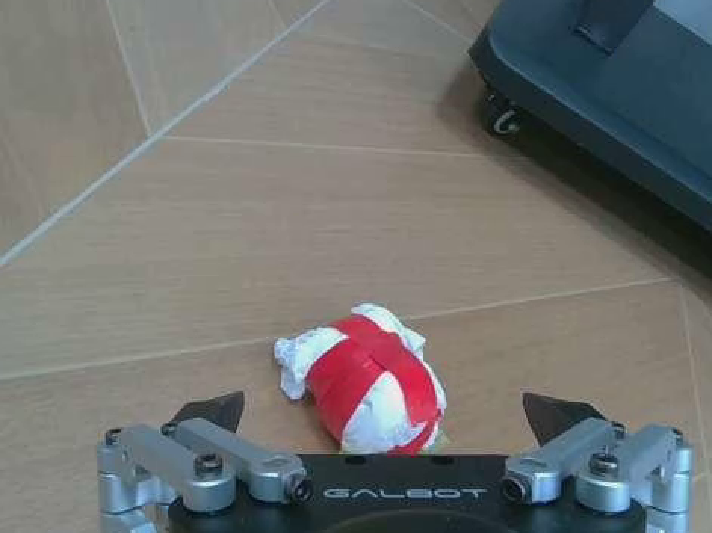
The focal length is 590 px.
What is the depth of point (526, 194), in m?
0.480
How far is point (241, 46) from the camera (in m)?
0.428
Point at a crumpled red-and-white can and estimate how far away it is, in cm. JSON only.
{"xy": [366, 379], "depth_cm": 23.7}
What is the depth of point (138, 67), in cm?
36.3
